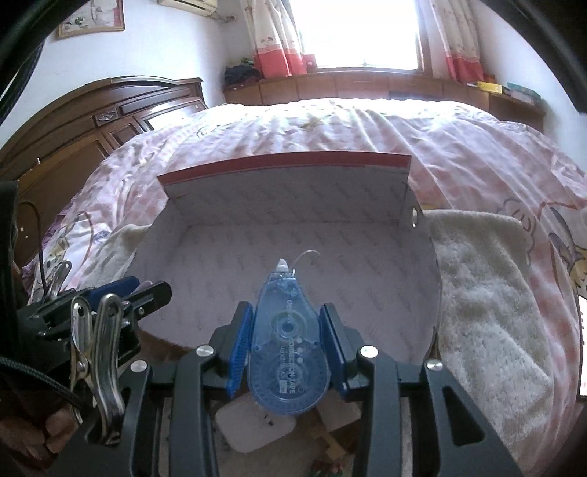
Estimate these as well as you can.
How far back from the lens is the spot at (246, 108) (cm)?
About 119.1cm
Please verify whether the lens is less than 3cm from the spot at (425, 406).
No
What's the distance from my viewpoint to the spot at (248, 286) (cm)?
About 21.4cm
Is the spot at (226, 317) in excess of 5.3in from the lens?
Yes
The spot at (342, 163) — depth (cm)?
About 18.1cm
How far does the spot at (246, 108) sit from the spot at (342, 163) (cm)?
About 132.9cm
